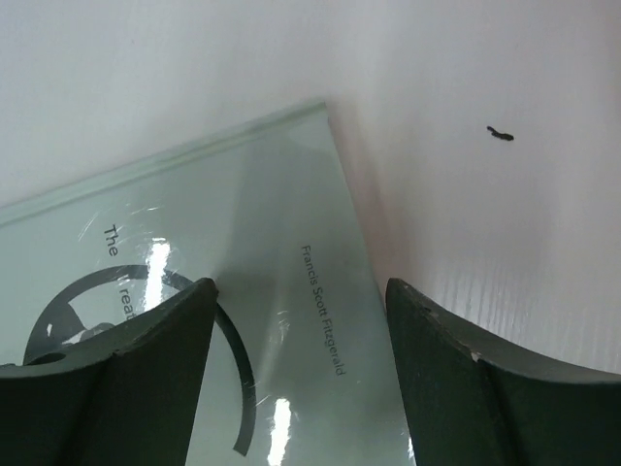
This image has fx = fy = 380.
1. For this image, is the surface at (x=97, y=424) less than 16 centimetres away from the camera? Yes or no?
Yes
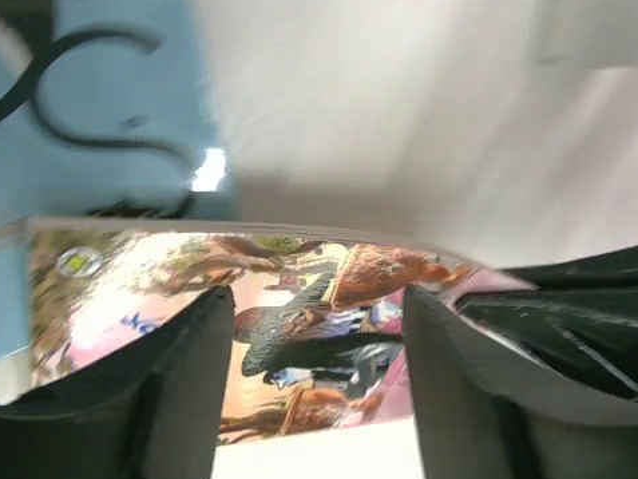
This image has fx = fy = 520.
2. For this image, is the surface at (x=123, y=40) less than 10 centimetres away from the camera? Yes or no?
No
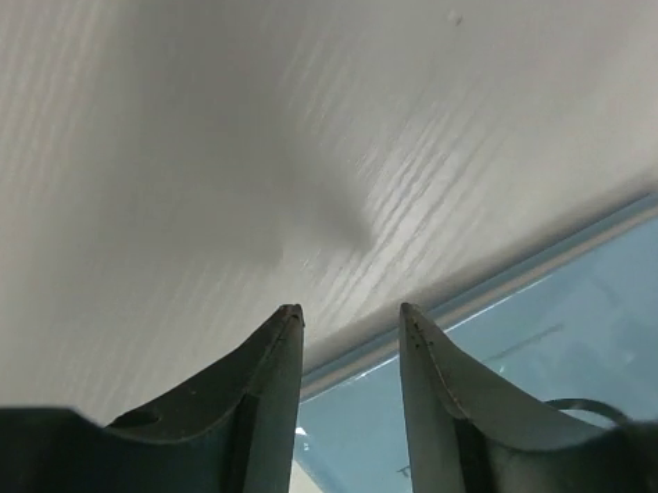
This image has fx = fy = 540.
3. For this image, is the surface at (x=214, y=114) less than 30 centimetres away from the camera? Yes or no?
Yes
